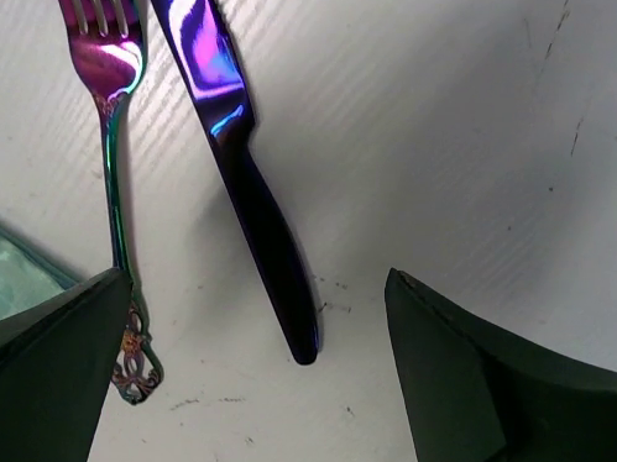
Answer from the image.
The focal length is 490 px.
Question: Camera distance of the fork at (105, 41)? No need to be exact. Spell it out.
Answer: sixteen centimetres

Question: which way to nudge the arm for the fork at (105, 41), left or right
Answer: left

